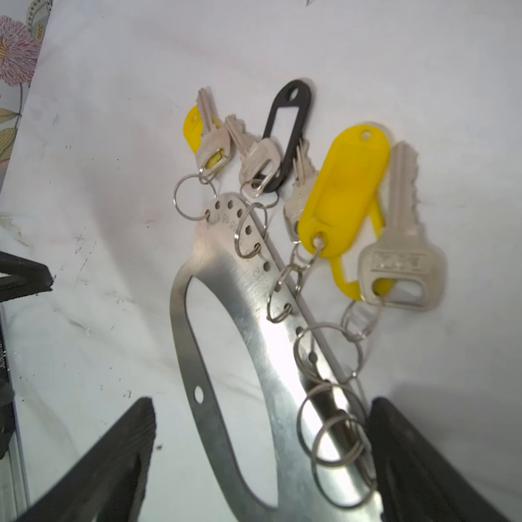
Someone sees this photo reflected in a mirror. Which half, left or right, should they look at to find the long key at x=398, y=256? Format: JSON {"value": "left"}
Swinging the camera right or left: which one points it more at the long key at x=398, y=256? Format: JSON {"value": "right"}
